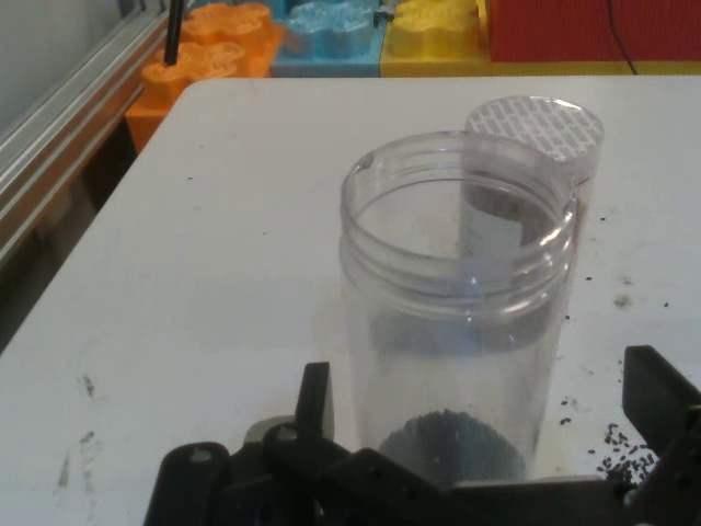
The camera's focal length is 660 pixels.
Operator: Could you estimate how far pixel column 470, row 379 is from the camera in metres? Number only.
Robot: 0.176
Operator: Find the distance between the jar at column 456, row 318 and the camera. Give it in metres. Number only.
Robot: 0.161
Operator: how far between pixel column 54, row 212 and the jar at column 456, row 318
Give it in metres. Number only.
Robot: 0.738
Operator: Is pixel column 72, row 216 or pixel column 602, row 266 the nearer one?
Robot: pixel column 602, row 266
